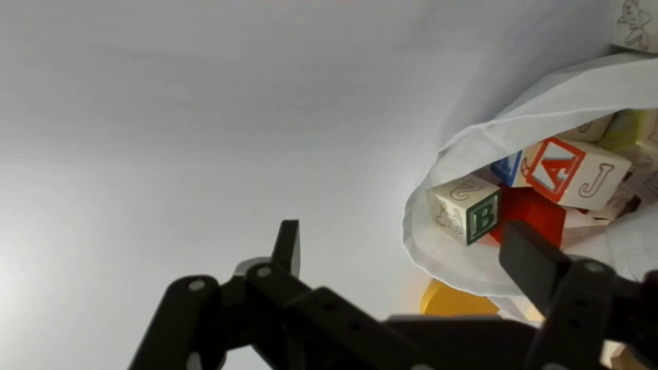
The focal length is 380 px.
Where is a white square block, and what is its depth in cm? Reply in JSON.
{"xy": [464, 199], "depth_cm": 22.0}
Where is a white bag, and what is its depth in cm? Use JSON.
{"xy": [606, 85], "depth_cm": 18.5}
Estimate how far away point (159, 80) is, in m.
0.177
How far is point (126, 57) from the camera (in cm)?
16.9
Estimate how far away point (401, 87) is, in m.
0.207
